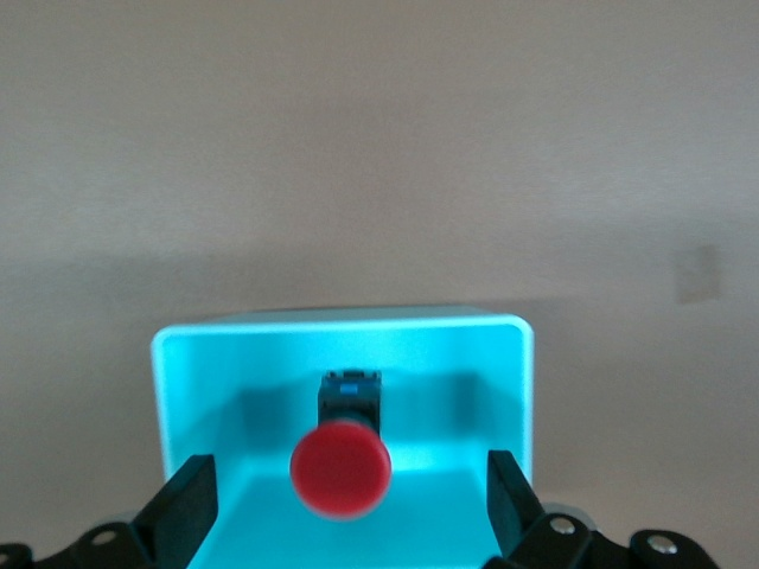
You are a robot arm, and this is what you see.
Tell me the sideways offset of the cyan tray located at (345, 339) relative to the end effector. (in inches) Left by 0.4 inches.
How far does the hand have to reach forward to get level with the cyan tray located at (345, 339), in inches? ~3.3 inches.
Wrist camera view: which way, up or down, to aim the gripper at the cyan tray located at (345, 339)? Up.
